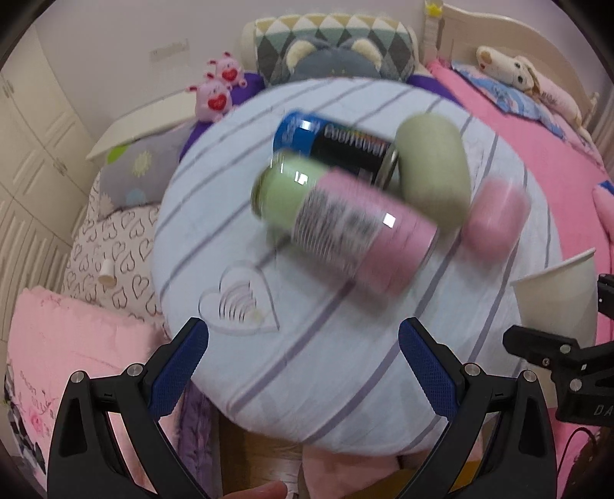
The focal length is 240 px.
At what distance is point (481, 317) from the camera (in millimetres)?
158

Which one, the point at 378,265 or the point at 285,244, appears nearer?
the point at 378,265

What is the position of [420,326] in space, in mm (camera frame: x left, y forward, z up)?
(-54, 95, -34)

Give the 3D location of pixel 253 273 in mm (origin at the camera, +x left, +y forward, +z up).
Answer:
(40, 195, -18)

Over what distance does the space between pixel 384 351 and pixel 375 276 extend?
0.063 meters

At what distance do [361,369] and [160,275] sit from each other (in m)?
0.201

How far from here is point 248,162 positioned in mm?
260

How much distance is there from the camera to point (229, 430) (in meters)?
0.650

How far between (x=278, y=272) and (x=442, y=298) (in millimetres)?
141

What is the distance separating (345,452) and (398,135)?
292mm

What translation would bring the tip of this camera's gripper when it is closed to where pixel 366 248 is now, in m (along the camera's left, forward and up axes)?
(-0.039, 0.007, 0.037)

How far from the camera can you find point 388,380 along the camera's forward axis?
14.7 centimetres

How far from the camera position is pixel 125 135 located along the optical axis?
87.7cm

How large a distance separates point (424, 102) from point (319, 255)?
0.359 m

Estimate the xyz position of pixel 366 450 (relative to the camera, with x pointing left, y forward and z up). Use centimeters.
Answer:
(-4.9, 12.8, -15.1)

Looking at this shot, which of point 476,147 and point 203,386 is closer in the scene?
point 203,386

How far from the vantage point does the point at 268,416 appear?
0.144 metres

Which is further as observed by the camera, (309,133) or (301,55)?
(301,55)

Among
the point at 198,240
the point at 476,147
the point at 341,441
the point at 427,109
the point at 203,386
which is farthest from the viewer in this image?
the point at 427,109

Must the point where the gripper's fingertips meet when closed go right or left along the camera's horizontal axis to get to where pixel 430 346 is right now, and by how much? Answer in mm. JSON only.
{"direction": "right", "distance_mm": 52}

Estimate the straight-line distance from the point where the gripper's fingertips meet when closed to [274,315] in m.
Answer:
0.053

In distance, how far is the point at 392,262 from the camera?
0.132 metres

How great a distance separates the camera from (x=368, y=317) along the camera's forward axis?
0.560ft

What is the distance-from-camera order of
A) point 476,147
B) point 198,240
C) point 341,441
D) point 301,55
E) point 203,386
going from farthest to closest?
point 301,55
point 476,147
point 198,240
point 203,386
point 341,441

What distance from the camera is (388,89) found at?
33.5 cm

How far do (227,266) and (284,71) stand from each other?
85.5 cm

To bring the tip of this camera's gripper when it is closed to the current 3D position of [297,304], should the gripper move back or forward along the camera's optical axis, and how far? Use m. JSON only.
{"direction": "forward", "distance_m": 0.049}
